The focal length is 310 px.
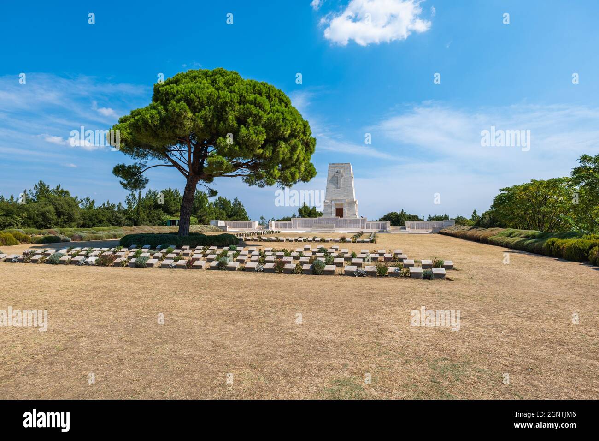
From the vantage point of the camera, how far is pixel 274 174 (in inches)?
752

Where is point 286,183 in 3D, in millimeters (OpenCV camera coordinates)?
(-848, -2484, 20922)

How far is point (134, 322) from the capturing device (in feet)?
17.6

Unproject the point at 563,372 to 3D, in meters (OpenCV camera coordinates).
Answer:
(3.06, 1.77, 3.62)

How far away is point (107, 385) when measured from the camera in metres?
3.28

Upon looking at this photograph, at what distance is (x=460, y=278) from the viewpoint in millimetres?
9578

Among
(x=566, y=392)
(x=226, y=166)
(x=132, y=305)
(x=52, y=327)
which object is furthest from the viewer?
(x=226, y=166)

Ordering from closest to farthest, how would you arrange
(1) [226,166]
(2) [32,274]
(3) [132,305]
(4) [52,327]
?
(4) [52,327], (3) [132,305], (2) [32,274], (1) [226,166]

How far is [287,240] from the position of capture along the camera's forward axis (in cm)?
2608

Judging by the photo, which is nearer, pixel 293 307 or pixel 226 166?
pixel 293 307

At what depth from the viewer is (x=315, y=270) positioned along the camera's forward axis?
10.3m

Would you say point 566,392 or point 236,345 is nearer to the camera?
point 566,392

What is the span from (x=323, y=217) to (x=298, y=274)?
119 feet

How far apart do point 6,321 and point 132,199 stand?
158 ft

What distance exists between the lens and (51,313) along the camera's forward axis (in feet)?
19.3

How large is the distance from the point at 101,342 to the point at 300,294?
4.16 m

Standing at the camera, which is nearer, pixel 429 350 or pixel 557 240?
pixel 429 350

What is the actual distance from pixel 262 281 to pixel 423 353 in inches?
220

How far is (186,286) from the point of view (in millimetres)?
8297

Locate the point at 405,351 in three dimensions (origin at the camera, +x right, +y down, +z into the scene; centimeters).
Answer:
(144, 177, 422)

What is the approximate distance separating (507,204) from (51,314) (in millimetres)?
31498

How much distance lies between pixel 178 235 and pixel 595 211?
2463 centimetres

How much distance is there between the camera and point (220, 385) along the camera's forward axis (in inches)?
128
